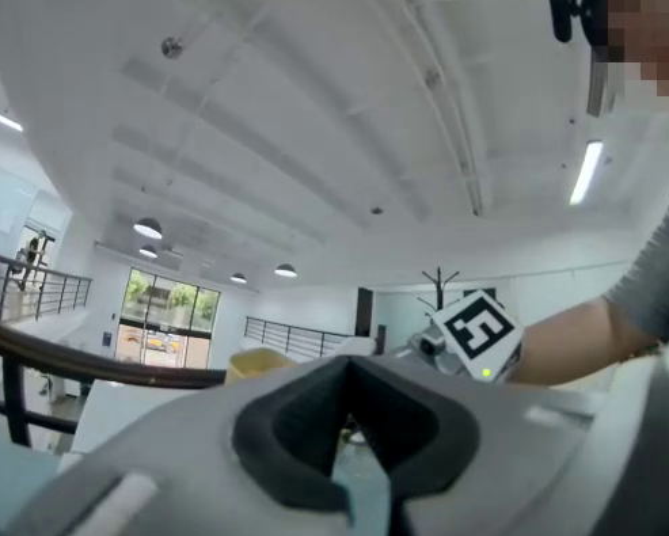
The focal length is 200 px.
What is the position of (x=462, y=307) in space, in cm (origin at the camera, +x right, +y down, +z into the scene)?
(13.6, 4.4, 19.8)

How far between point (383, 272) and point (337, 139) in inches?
120.58

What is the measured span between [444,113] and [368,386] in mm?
3006

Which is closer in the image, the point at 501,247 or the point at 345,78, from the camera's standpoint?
the point at 345,78

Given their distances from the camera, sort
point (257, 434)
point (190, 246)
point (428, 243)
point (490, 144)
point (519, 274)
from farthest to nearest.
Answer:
point (190, 246) > point (428, 243) > point (519, 274) > point (490, 144) > point (257, 434)

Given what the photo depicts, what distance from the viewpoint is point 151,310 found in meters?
4.996

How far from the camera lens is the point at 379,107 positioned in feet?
7.247

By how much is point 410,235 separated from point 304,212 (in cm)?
256.7

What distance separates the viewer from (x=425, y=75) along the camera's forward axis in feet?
5.084

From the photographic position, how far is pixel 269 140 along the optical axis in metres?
2.951

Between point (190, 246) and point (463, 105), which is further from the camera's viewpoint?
point (190, 246)

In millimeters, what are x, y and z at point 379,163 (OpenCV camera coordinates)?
(733, -1707, 3053)

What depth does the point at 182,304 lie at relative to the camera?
567.2cm

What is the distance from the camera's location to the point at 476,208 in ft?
11.444

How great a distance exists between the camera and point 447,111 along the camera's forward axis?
1914 mm

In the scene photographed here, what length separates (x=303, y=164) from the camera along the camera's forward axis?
347.1cm

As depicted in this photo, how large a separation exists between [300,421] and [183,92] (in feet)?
12.665

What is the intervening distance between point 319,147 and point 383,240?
2.734m

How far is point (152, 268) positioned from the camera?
16.808 feet

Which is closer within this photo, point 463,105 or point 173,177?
point 463,105

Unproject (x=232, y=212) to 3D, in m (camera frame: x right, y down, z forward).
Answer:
(-2.500, -1.344, 4.595)

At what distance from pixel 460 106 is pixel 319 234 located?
14.510ft

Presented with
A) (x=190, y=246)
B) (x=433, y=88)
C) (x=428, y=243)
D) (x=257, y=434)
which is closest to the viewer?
(x=257, y=434)
